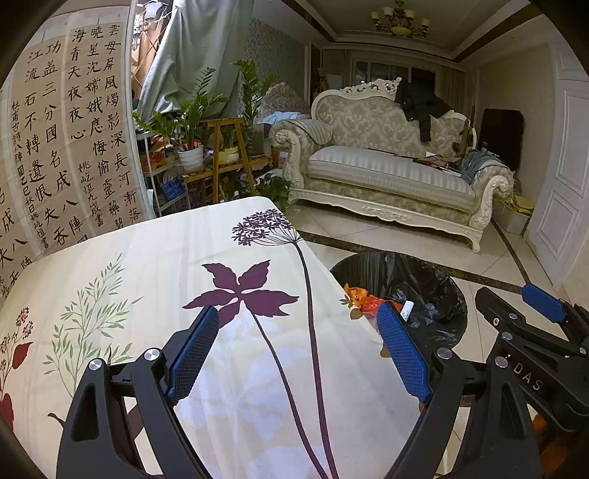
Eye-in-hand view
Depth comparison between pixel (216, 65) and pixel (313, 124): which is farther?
pixel (313, 124)
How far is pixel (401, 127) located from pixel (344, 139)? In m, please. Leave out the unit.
0.55
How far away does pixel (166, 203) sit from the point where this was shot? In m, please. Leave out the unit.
1.30
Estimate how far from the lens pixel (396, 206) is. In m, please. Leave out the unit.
1.48
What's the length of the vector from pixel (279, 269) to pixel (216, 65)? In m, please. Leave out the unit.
1.57
